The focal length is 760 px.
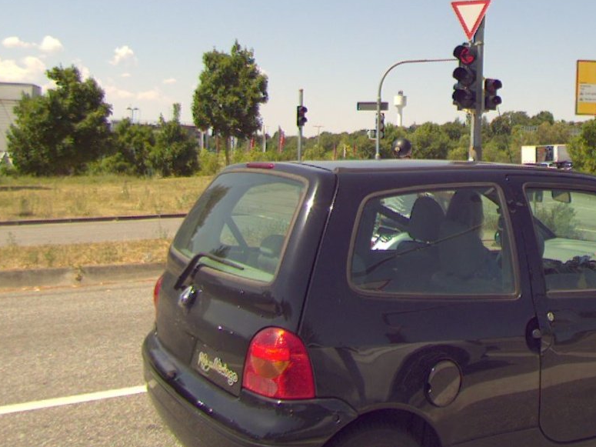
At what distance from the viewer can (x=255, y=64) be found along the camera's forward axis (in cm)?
4725

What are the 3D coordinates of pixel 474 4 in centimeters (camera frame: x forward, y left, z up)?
(1345, -326, 389)

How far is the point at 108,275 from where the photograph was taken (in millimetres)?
8433

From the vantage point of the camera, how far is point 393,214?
4075 mm

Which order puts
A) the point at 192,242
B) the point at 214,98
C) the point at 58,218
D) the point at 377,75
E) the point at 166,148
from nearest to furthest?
the point at 192,242 < the point at 58,218 < the point at 377,75 < the point at 214,98 < the point at 166,148

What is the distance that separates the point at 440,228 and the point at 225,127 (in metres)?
42.2

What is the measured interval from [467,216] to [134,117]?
66085 millimetres

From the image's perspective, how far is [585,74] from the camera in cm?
4653

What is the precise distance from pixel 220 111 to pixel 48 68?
9189mm

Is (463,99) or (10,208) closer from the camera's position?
(463,99)

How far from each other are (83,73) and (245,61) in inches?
356

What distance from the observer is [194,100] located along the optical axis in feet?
149

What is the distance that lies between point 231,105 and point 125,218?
29248mm

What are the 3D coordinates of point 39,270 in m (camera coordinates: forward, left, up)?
(8.23, 2.52, -0.42)

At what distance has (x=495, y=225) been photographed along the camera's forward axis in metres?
2.99

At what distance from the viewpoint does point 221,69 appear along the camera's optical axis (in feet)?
149

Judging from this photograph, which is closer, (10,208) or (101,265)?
(101,265)

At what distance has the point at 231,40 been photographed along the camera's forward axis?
45720mm

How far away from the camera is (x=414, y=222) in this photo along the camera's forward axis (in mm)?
3940

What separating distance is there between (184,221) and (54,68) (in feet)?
140

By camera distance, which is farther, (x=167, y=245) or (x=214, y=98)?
(x=214, y=98)

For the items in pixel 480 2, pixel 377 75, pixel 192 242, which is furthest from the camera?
pixel 377 75

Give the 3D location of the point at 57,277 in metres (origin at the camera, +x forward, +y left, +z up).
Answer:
(8.30, 2.38, -0.50)
